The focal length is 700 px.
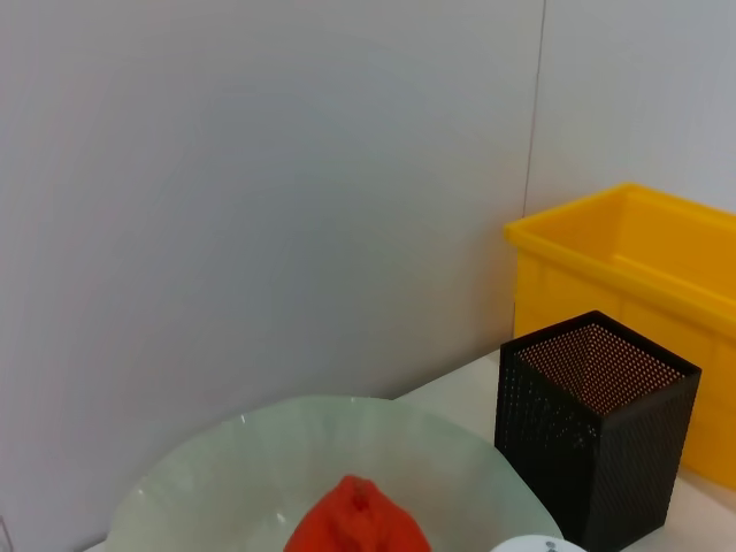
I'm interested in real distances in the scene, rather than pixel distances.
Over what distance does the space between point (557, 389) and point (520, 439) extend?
0.052 meters

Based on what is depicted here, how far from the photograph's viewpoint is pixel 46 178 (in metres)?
0.330

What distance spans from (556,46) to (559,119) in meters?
0.055

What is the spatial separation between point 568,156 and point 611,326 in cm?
19.5

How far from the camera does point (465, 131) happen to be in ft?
1.559

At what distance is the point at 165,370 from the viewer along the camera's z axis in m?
0.407

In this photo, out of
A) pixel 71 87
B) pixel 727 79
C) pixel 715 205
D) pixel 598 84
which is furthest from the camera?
pixel 715 205

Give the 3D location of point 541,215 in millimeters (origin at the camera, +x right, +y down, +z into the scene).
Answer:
(131, -46, 510)

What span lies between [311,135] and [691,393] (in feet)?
0.807

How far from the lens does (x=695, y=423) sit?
1.401ft

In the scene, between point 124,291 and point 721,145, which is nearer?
point 124,291

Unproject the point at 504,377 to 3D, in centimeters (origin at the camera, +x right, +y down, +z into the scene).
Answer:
(7.9, 5.4, 38.3)

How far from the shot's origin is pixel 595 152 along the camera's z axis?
22.35 inches

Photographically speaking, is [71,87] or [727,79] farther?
[727,79]

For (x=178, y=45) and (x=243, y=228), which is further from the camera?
(x=243, y=228)

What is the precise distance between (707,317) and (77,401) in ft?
1.138

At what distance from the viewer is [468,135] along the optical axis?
0.478 metres

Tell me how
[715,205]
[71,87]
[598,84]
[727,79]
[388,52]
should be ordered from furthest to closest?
[715,205]
[727,79]
[598,84]
[388,52]
[71,87]

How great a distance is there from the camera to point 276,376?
458mm

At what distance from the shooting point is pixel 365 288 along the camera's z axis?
1.554 ft

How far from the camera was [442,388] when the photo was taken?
52.7 centimetres

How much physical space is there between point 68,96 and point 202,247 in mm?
106

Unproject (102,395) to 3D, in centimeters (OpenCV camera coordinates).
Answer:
(-14.2, 6.4, 39.0)
